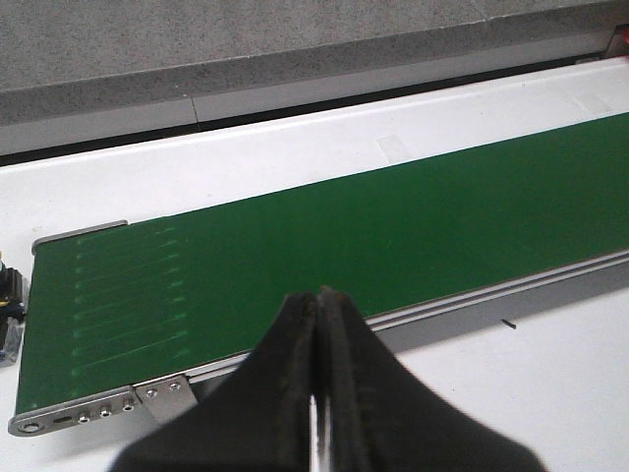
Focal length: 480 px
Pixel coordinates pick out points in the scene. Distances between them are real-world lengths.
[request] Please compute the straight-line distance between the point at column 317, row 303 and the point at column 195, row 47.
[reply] roughly 51.7 cm
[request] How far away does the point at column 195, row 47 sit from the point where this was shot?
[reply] roughly 56.3 cm
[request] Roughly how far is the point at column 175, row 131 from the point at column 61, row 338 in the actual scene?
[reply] roughly 32.7 cm
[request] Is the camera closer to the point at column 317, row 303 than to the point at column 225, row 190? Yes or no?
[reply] yes
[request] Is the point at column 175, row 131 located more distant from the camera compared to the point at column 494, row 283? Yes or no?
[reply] yes
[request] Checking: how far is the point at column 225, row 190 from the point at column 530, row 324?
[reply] roughly 33.4 cm
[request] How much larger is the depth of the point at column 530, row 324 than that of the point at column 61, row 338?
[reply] roughly 7.4 cm
